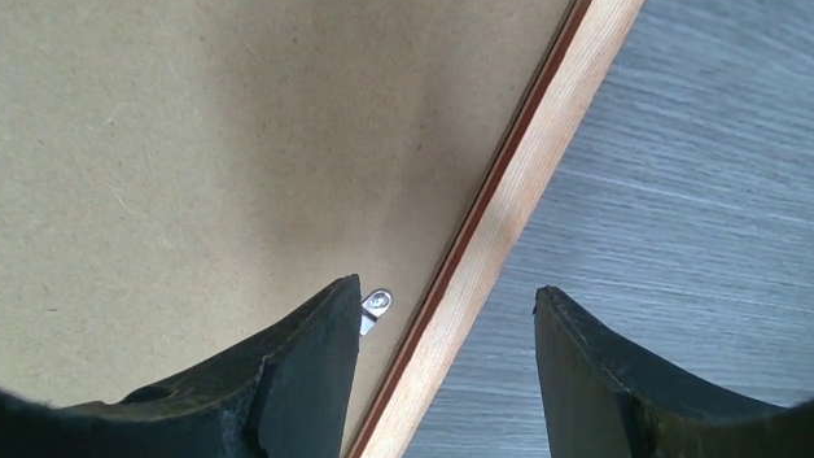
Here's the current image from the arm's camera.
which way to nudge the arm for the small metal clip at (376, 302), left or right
left
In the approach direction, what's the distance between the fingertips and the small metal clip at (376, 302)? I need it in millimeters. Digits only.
18
